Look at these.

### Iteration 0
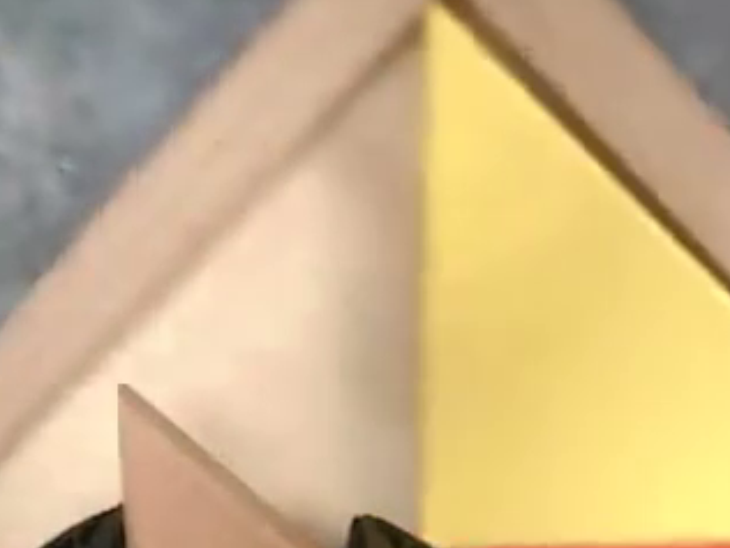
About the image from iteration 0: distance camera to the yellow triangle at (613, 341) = 5.4 inches.

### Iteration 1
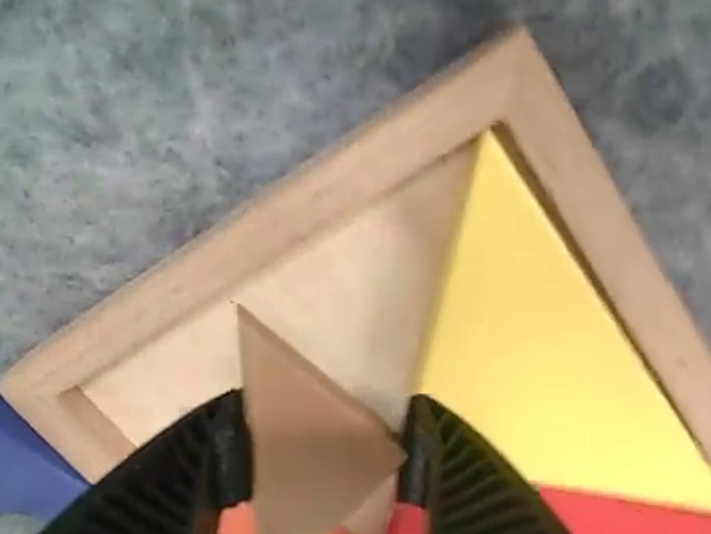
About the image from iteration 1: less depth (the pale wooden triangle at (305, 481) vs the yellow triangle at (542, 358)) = The pale wooden triangle.

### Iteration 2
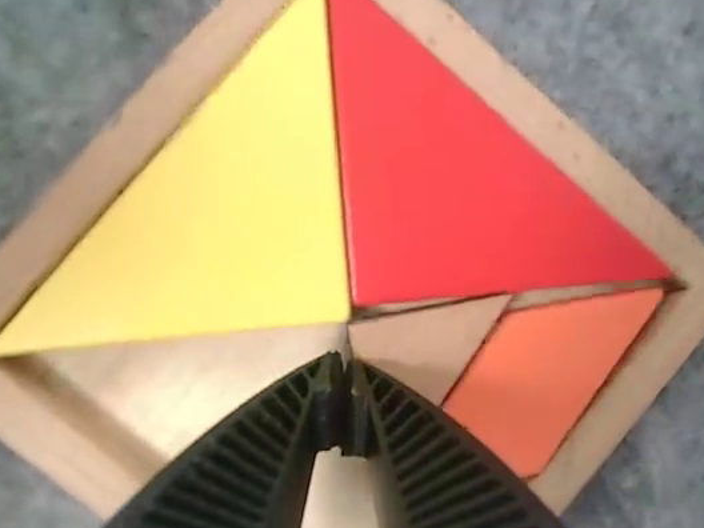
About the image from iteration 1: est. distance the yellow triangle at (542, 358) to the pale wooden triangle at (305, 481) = 2.3 inches.
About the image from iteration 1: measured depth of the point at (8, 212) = 5.4 inches.
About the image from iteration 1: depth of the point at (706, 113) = 5.4 inches.
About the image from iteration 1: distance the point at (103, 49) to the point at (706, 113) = 4.2 inches.
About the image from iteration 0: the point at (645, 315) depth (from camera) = 5.4 inches.
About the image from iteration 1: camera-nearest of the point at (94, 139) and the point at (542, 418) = The point at (94, 139).
